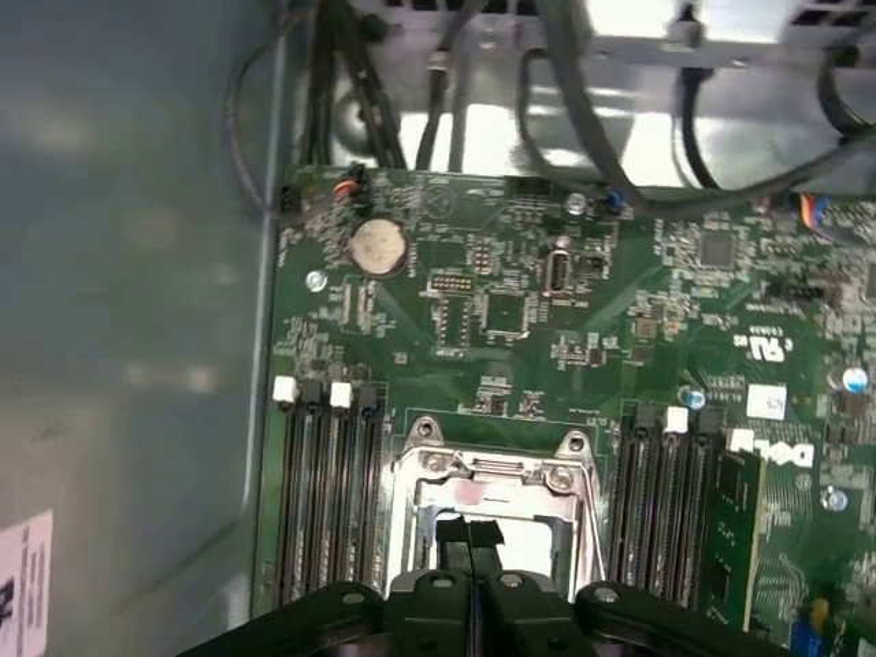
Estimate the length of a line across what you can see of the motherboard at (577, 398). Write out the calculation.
Physical size: about 14.6 cm
Edge pixels: (566, 585), (590, 192)
Apparent size = sqrt((590 - 566)^2 + (585 - 192)^2) = 394 px
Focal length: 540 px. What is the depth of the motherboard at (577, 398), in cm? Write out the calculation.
Distance = focal length * physical size / apparent size = 540 * 14.6 / 394 = 20.0 cm
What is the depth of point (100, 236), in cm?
11.3
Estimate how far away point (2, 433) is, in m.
0.094
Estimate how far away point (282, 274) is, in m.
0.209
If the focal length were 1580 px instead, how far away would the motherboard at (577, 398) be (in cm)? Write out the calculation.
Distance = focal length * physical size / apparent size = 1580 * 14.6 / 394 = 58.5 cm
